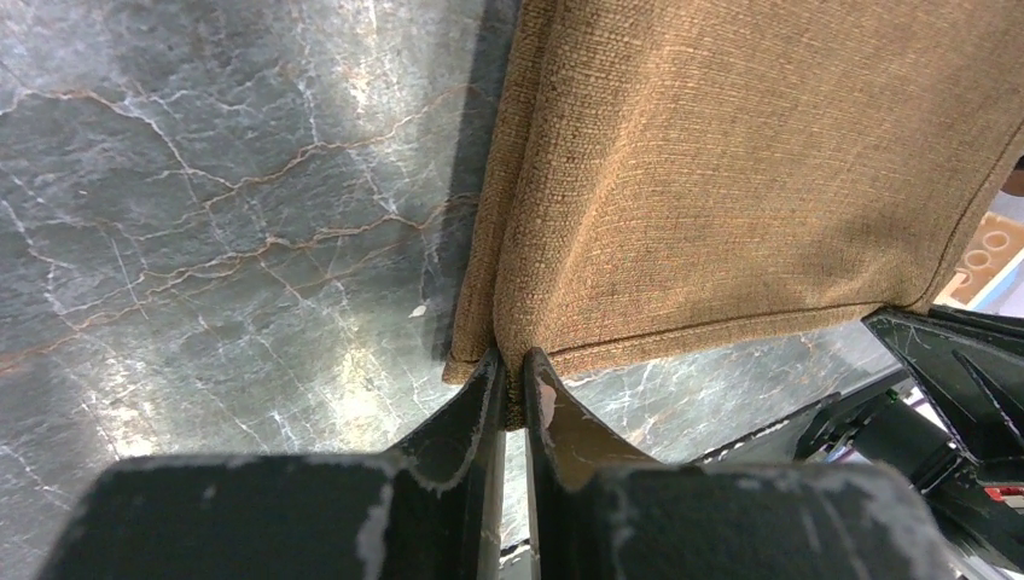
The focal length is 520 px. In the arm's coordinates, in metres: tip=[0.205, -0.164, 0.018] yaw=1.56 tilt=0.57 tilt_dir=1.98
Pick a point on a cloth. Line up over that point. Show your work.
Cloth: at (755, 151)
Where the gripper would land: (495, 334)
Offset right in the image: about 0.098 m
Offset up in the image: about 0.037 m
Image right, in the arm's axes = (cos(yaw), sin(yaw)) = (cos(1.56), sin(1.56)) = (0.011, 1.000)
Image up, in the arm's axes = (-sin(yaw), cos(yaw)) = (-1.000, 0.011)
Move = offset right * image right + offset up * image up = 0.098 * (0.011, 1.000) + 0.037 * (-1.000, 0.011) = (-0.036, 0.098) m
Goal = tip + move = (0.205, -0.164) + (-0.036, 0.098) = (0.169, -0.066) m
Length of the move = sqrt((-0.036)^2 + 0.098^2) = 0.104 m
Lined up already (within 0.02 m)? 0.104 >= 0.02, so no
